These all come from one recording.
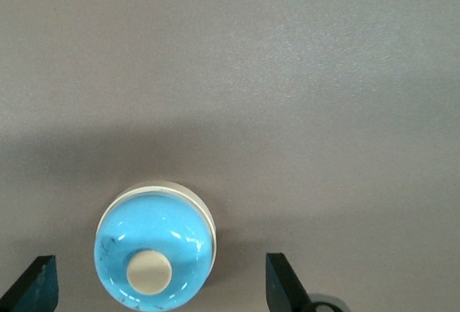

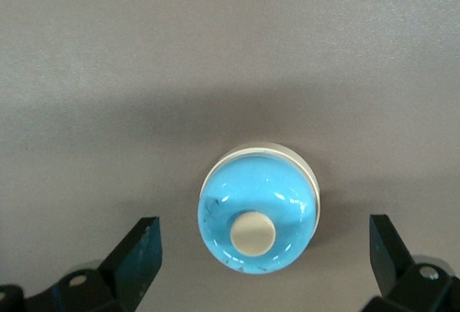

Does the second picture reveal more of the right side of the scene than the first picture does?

No

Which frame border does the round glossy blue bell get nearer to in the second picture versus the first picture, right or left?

Right

